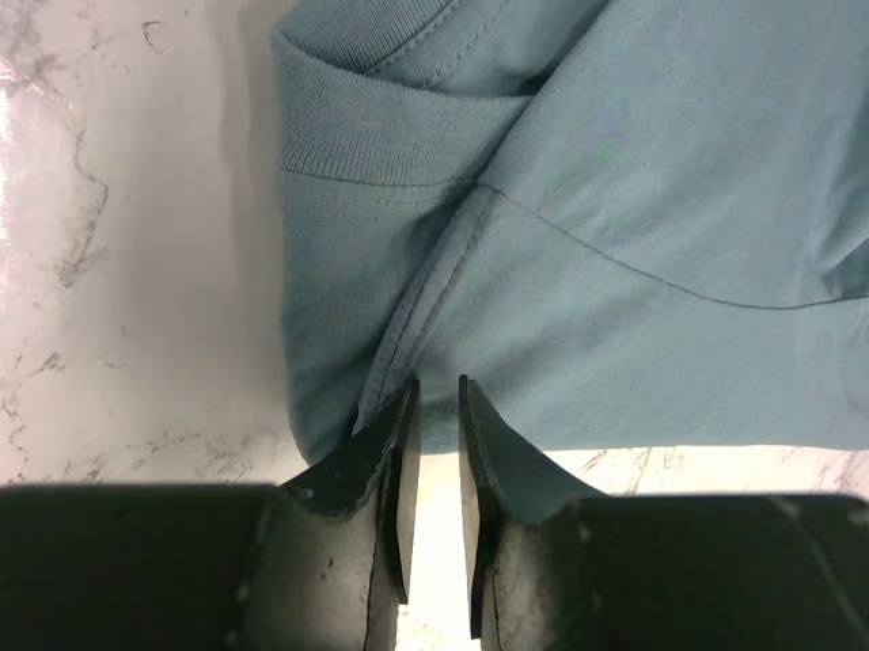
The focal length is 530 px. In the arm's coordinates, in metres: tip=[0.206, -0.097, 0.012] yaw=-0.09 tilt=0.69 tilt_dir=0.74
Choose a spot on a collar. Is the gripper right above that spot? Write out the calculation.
Collar: at (368, 136)
Where the gripper would land: (420, 380)
Offset right in the image: about -0.015 m
Offset up in the image: about 0.069 m
Image right, in the arm's axes = (cos(yaw), sin(yaw)) = (cos(-0.09), sin(-0.09)) = (0.996, -0.090)
Image up, in the arm's axes = (-sin(yaw), cos(yaw)) = (0.090, 0.996)
Move = offset right * image right + offset up * image up = -0.015 * (0.996, -0.090) + 0.069 * (0.090, 0.996) = (-0.009, 0.070) m
Goal = tip + move = (0.206, -0.097) + (-0.009, 0.070) = (0.197, -0.027) m
Length of the move = sqrt((-0.009)^2 + 0.070^2) = 0.071 m
Lined up (within 0.02 m)? 0.071 >= 0.02, so no
